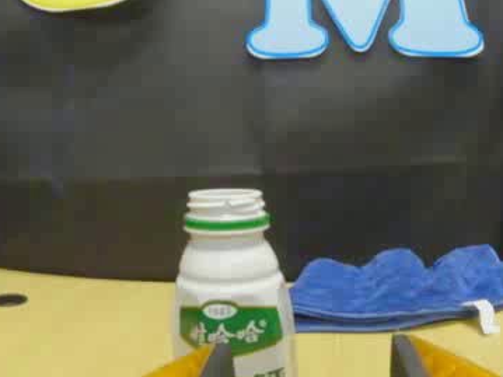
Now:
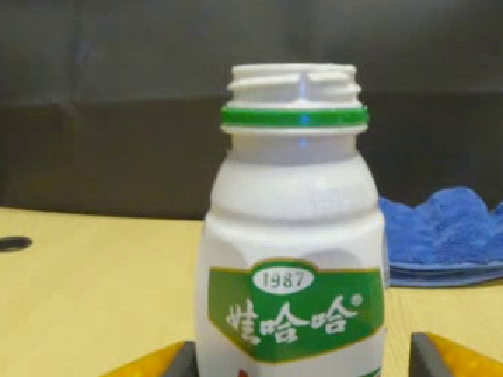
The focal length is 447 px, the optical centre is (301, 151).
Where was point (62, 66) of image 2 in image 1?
[49, 144]
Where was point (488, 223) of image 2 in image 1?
[420, 277]
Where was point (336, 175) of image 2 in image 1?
[250, 263]
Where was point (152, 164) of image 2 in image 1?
[130, 233]
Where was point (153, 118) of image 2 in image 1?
[130, 192]
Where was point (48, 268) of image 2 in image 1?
[43, 320]
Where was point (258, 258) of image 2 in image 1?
[207, 308]
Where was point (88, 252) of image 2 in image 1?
[78, 309]
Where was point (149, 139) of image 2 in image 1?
[127, 210]
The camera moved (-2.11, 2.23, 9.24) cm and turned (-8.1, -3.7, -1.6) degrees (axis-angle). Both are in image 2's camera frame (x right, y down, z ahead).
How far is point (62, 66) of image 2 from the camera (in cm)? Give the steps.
Same point in image 1: (49, 144)
Lens distortion: too large to triangulate
Estimated depth ≈ 57.5 cm
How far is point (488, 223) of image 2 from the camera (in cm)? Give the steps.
Same point in image 1: (420, 277)
Lens distortion: too large to triangulate
Estimated depth ≈ 48.1 cm
